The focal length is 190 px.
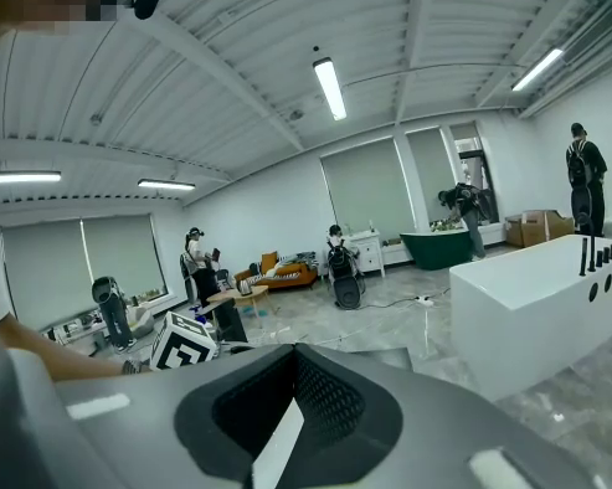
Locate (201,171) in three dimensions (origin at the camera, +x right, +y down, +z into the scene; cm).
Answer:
(-213.1, -152.8, 342.6)

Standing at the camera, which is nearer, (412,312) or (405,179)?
(412,312)

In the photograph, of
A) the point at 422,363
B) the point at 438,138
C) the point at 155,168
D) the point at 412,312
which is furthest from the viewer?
the point at 438,138

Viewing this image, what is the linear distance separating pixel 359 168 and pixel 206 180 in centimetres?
366.3

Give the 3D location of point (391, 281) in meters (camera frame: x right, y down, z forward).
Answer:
(1.415, 0.591, 2.913)

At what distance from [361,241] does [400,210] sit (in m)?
1.23

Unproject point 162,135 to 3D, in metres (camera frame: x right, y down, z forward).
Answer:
(-2.036, -1.599, 2.061)

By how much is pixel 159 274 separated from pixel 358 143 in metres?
5.79

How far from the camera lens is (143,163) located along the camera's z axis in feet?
7.30

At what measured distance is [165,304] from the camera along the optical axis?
12.847ft

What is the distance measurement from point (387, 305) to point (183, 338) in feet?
7.68

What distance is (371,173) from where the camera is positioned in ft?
12.06

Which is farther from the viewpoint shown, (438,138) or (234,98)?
(438,138)

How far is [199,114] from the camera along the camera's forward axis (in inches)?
78.62

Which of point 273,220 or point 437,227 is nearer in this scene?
point 437,227

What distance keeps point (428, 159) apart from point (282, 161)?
10.183 ft

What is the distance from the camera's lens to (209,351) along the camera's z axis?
0.19 metres

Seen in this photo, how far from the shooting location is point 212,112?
81.00 inches

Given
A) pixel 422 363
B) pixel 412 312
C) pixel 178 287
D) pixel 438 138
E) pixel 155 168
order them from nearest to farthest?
pixel 422 363
pixel 412 312
pixel 155 168
pixel 438 138
pixel 178 287

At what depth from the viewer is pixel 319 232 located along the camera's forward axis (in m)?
4.03

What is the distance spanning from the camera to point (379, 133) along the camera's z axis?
3.45 meters

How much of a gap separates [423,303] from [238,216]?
13.784ft

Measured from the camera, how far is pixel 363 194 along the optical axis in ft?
12.41
